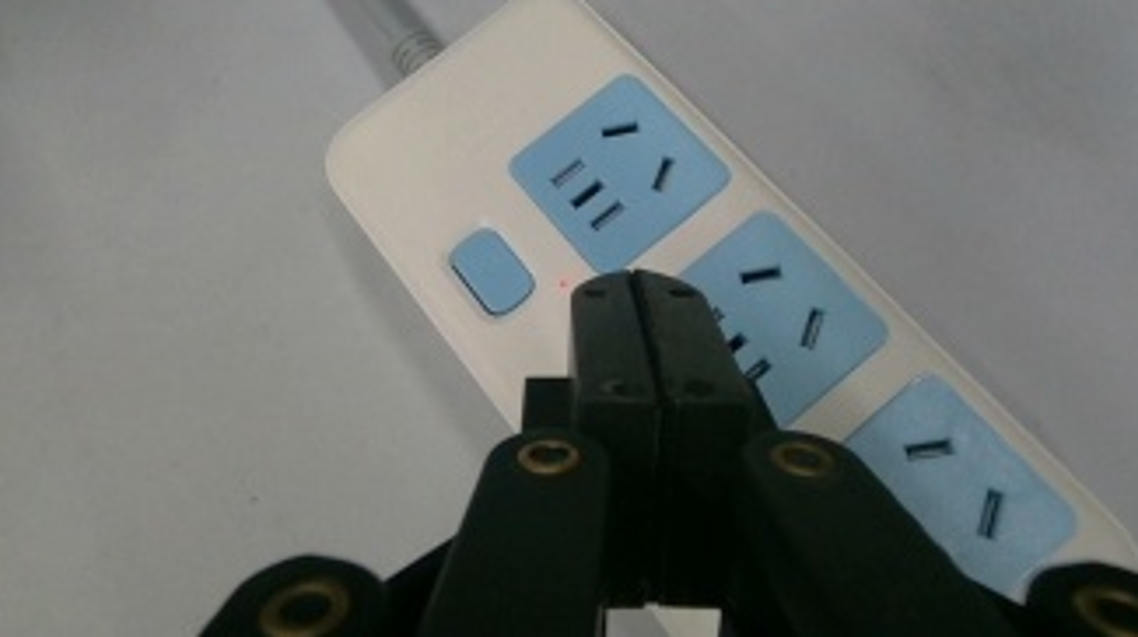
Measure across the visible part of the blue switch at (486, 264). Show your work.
Actual span: about 1.7 cm
Edges: (468, 240), (517, 304)
Apparent span = sqrt((517 - 468)^2 + (304 - 240)^2) = 81 px
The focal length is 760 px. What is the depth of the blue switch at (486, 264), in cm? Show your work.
Distance from the camera = focal length * actual span / apparent span = 760 * 1.7 / 81 = 16.0 cm
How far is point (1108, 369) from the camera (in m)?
0.159
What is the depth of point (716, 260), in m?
0.147
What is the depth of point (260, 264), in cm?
19.5
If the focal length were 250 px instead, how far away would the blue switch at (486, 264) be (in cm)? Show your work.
Distance from the camera = focal length * actual span / apparent span = 250 * 1.7 / 81 = 5.2 cm
